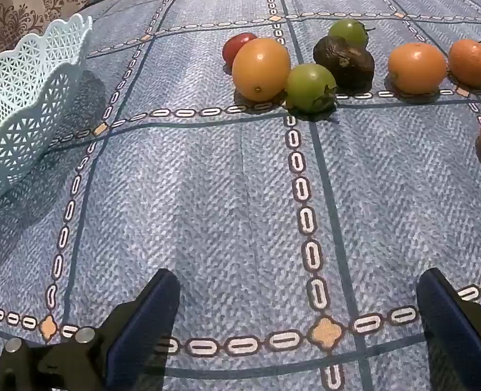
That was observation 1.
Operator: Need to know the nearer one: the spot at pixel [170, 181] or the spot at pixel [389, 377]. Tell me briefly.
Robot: It looks like the spot at pixel [389, 377] is nearer.
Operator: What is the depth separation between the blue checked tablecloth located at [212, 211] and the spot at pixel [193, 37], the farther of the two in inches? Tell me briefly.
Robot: Something like 4.0 inches.
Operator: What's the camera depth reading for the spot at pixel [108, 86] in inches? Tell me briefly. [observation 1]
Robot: I'd estimate 8.4 inches.
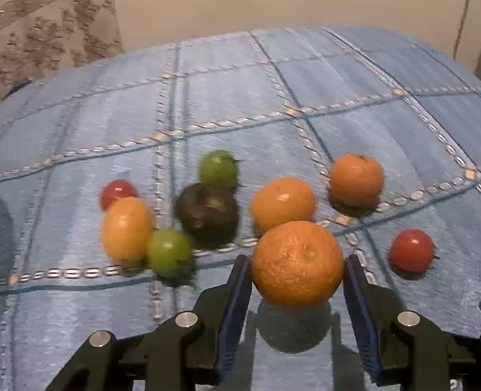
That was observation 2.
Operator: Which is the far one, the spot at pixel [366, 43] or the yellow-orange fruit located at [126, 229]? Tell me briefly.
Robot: The spot at pixel [366, 43] is the farther one.
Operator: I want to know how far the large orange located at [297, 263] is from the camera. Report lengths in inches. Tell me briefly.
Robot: Maybe 4.1 inches.
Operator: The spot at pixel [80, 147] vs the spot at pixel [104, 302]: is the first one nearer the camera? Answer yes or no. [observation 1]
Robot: no
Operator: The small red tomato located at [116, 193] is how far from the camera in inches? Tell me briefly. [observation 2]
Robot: It's 7.7 inches away.
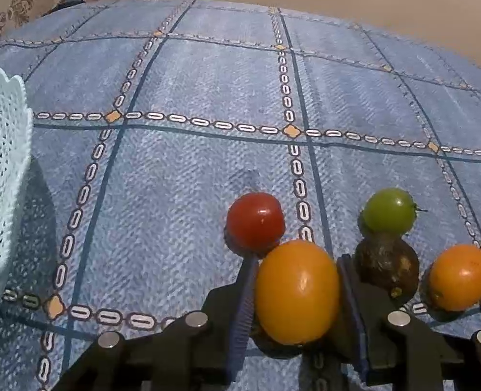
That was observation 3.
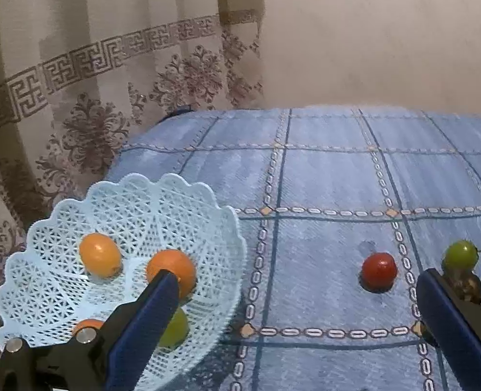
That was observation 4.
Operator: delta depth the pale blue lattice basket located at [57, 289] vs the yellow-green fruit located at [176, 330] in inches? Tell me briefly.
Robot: 1.9 inches, approximately.
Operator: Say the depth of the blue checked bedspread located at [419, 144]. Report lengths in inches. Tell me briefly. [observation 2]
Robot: 8.9 inches.
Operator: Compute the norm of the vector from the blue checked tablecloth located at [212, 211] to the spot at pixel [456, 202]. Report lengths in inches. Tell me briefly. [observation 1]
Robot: approx 4.6 inches
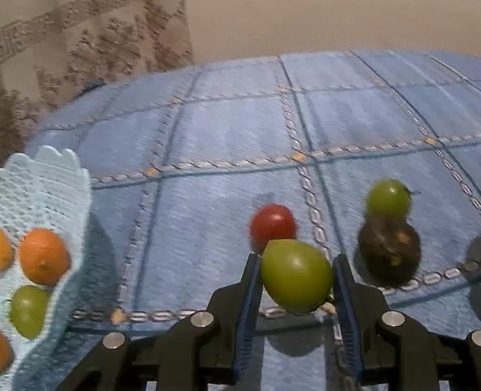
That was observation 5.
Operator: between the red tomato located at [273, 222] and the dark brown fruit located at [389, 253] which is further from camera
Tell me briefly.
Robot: I'd go with the red tomato.
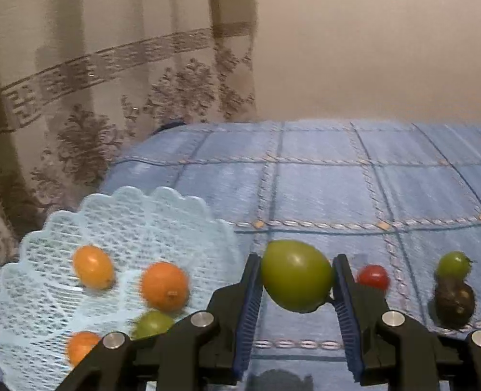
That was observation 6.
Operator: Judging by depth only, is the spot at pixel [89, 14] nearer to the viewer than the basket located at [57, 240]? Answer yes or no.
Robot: no
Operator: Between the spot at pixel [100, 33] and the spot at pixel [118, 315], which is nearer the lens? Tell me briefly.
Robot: That's the spot at pixel [118, 315].
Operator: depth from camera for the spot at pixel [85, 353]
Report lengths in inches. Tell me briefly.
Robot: Looks like 6.1 inches.
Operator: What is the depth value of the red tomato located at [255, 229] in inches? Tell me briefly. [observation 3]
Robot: About 5.3 inches from the camera.
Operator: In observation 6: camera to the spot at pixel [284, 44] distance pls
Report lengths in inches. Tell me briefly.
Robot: It's roughly 39.1 inches from the lens.
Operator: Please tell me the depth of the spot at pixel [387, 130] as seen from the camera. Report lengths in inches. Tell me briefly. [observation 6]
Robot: The camera is 18.3 inches from the spot at pixel [387, 130].
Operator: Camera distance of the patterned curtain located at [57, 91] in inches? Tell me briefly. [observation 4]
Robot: Close to 14.3 inches.
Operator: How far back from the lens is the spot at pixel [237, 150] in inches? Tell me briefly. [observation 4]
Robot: I'd say 15.4 inches.
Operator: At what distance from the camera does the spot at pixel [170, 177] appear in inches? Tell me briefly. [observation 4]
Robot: I'd estimate 10.5 inches.
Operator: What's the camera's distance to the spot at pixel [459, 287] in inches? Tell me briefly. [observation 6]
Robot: Depth: 6.8 inches.
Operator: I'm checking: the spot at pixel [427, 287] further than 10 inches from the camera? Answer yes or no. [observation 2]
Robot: no
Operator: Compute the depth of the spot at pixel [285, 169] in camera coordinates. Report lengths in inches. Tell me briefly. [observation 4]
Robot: 13.6 inches from the camera.
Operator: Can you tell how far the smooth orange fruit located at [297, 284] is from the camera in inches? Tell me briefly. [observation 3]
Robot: 4.0 inches or so.
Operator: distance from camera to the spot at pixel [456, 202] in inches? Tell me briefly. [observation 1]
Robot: About 4.5 inches from the camera.
